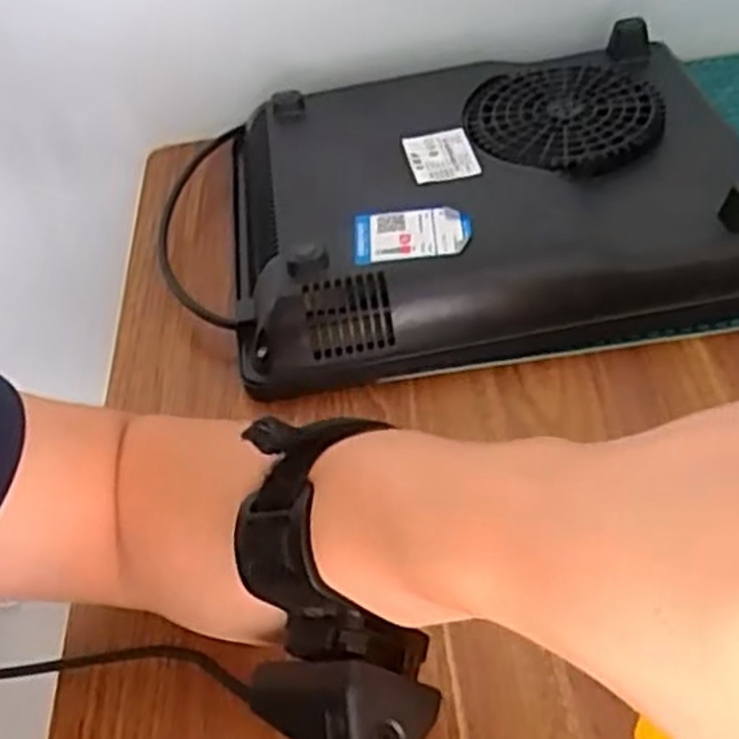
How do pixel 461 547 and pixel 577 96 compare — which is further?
pixel 577 96

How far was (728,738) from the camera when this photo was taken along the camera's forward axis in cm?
17.0

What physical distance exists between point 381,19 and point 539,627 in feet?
3.50

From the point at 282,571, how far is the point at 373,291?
257 mm

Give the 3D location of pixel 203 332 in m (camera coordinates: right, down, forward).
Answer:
(-0.104, -0.024, 0.563)

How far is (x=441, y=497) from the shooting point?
22.0cm

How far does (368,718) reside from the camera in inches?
9.91

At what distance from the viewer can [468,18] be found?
3.371 ft

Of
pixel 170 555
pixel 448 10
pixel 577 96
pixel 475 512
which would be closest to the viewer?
pixel 475 512

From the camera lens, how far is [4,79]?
5.257 feet

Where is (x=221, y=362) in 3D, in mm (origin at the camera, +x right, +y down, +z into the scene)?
(-92, -4, 554)

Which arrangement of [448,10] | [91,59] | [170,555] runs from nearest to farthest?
[170,555] < [448,10] < [91,59]

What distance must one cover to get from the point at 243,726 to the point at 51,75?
54.61 inches

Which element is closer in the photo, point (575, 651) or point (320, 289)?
point (575, 651)

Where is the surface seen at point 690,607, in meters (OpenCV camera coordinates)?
(0.059, 0.044, 0.164)

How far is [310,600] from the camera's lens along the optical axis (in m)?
0.28

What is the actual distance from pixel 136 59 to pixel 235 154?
0.96 metres

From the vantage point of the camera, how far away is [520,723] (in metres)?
0.37

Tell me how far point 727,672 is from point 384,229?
39.2 cm

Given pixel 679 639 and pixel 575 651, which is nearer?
pixel 679 639

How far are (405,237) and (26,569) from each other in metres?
0.28

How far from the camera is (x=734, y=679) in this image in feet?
0.53

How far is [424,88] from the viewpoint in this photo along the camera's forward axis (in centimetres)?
64.2
